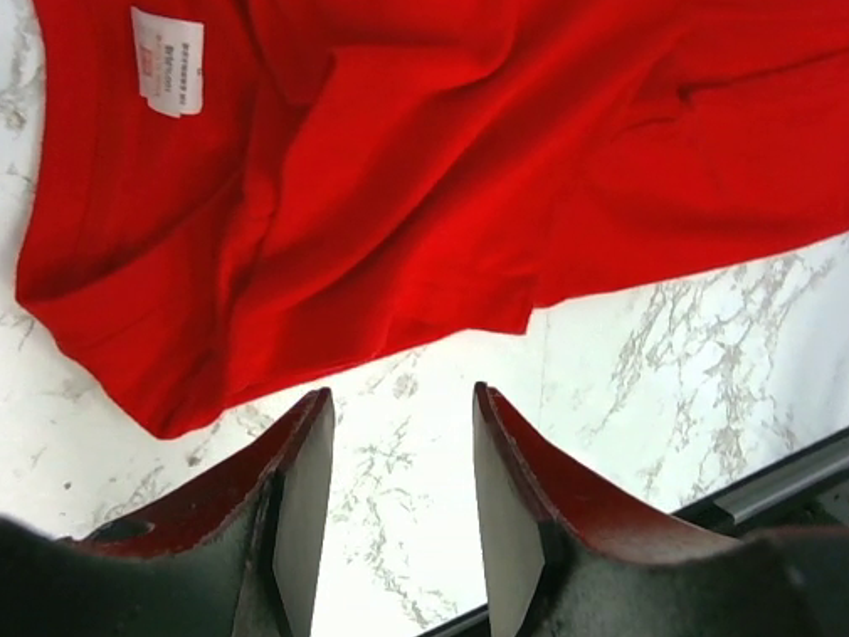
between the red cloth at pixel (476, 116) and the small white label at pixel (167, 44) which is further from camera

the red cloth

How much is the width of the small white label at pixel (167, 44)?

1.8 cm

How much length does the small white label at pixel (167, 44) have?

2.6 cm

